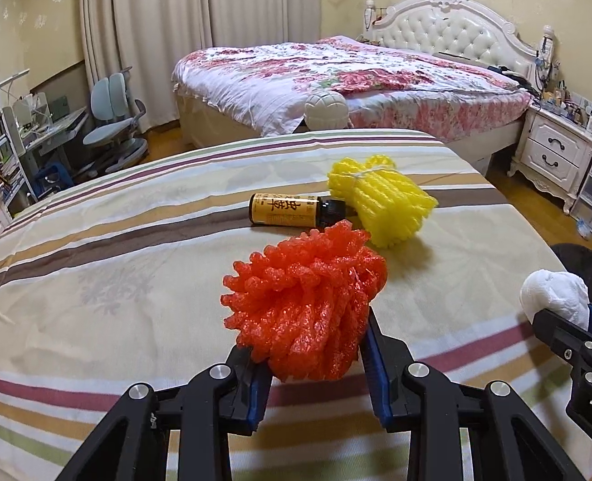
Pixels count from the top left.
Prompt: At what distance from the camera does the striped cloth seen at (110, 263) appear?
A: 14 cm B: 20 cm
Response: B

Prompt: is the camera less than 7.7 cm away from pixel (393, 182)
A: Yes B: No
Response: B

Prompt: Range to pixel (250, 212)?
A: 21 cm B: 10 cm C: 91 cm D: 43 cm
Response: A

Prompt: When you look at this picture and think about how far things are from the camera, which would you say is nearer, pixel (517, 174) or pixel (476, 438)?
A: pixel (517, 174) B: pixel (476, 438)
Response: B

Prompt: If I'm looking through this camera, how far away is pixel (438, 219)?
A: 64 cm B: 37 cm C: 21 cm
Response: C

